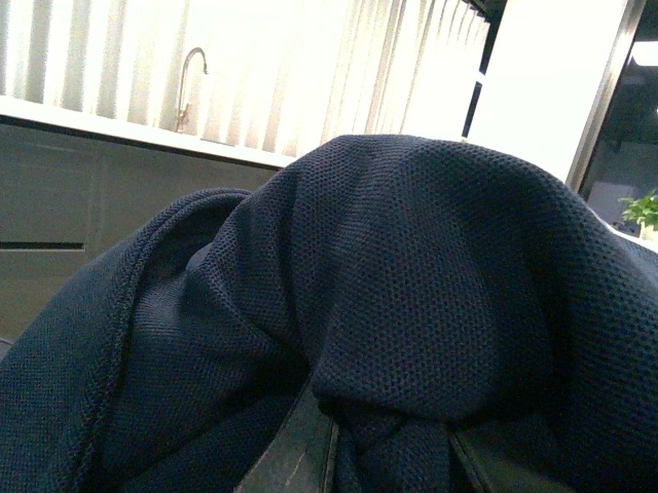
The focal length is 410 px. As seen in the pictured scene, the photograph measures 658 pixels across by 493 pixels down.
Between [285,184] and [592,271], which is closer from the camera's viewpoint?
[592,271]

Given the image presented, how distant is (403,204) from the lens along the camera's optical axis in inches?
2.68

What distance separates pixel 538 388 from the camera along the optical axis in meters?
0.070

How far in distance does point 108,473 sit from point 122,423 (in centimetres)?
1.1

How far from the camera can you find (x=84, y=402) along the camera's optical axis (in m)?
0.081

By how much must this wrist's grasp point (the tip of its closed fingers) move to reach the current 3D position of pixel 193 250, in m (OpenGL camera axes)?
(-0.041, 0.023, -0.001)

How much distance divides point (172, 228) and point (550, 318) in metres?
0.081

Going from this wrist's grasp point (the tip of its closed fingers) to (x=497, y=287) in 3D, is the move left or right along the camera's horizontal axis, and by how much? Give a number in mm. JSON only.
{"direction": "right", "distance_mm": 20}

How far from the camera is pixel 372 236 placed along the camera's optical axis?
0.068 meters

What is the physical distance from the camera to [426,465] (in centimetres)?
6.3

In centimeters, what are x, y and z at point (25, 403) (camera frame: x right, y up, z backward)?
(-6.6, -3.3, -8.8)

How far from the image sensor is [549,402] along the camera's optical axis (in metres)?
0.071

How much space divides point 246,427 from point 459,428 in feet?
0.148

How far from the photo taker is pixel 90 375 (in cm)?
8.2

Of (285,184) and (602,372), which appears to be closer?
(602,372)

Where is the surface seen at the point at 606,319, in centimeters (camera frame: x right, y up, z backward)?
(4.1, -1.0, -6.0)

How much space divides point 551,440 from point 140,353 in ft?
0.262

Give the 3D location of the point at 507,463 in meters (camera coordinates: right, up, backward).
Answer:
(0.027, -0.032, -0.061)

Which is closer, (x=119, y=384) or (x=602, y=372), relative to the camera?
(x=602, y=372)

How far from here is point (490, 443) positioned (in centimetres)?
6.4

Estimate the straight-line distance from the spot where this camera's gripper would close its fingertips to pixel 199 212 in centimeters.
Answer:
5.1

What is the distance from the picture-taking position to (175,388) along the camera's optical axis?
0.083m

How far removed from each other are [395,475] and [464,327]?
0.083ft

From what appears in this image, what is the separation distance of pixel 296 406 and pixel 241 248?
1.34 inches

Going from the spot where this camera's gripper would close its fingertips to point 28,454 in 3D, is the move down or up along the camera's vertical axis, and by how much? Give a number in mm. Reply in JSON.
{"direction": "down", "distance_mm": 20}
